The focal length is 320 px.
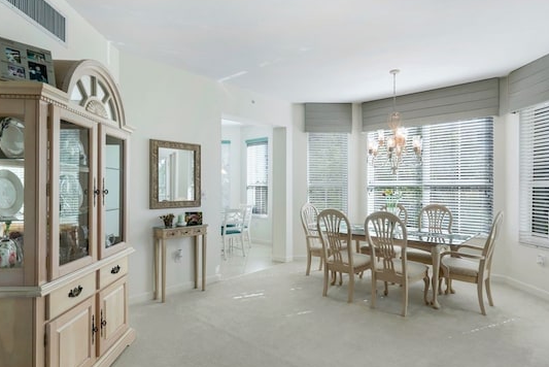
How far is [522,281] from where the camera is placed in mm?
4028

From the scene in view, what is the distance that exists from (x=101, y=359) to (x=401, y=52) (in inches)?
157

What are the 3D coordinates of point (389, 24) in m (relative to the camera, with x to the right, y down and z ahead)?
(1.06, -1.45, 2.97)

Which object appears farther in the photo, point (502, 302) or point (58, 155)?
point (502, 302)

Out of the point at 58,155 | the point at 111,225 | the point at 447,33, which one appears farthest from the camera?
the point at 447,33

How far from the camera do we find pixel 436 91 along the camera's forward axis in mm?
4990

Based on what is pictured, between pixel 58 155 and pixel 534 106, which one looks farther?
pixel 534 106

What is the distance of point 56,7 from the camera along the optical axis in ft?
8.71

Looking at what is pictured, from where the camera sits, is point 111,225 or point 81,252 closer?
point 81,252

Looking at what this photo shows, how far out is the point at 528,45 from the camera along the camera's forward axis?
3.44 meters

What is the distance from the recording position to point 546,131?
12.6ft

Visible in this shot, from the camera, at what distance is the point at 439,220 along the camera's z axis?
15.1 feet

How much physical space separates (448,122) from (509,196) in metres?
1.38

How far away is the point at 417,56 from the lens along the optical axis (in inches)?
146

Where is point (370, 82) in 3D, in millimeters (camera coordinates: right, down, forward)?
(1404, -1462, 4724)

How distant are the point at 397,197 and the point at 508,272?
1.93 metres

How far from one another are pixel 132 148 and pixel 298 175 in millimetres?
2937

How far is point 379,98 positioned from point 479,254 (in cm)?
294

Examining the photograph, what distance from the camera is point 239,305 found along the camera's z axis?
3605mm

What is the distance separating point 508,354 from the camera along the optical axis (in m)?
2.41

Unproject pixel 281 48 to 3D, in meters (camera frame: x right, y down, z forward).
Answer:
(0.09, -1.46, 3.58)

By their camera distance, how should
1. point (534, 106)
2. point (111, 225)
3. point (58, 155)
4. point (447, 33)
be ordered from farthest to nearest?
point (534, 106), point (447, 33), point (111, 225), point (58, 155)

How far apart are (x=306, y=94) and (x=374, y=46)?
77.1 inches
